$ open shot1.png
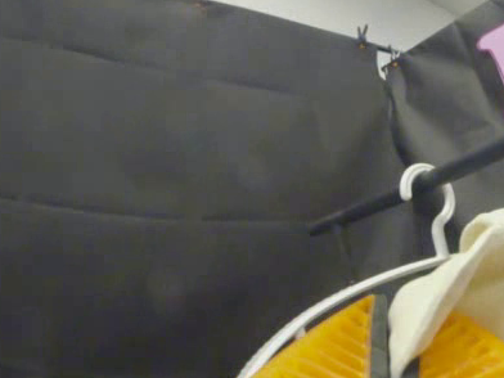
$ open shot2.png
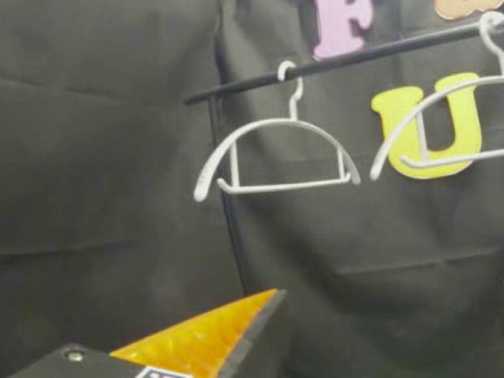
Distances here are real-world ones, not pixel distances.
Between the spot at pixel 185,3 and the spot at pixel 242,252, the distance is 971 mm.
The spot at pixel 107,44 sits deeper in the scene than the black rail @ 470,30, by 571 mm.
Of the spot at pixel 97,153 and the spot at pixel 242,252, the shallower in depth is the spot at pixel 97,153.
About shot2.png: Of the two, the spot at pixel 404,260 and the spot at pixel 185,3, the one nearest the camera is the spot at pixel 404,260.
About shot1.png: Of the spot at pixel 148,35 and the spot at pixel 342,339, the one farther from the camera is the spot at pixel 148,35.
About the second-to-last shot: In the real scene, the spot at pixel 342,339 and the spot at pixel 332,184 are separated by 911 mm, point to point.
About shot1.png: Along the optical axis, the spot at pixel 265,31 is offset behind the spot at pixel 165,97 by 265 mm.
